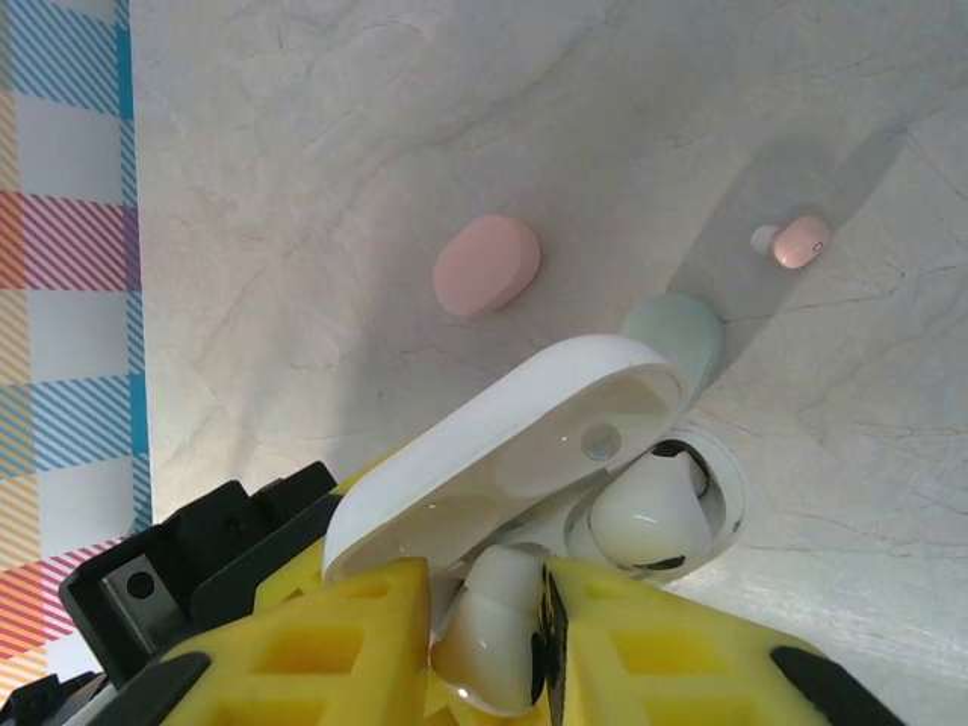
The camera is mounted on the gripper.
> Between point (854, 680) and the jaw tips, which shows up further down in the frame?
Point (854, 680)
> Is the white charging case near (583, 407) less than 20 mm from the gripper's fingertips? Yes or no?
No
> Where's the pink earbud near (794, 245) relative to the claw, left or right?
Right
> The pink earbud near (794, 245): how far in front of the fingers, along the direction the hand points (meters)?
Approx. 0.158 m
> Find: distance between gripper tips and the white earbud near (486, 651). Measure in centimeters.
Approx. 0.9 cm
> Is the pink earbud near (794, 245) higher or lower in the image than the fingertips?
Higher
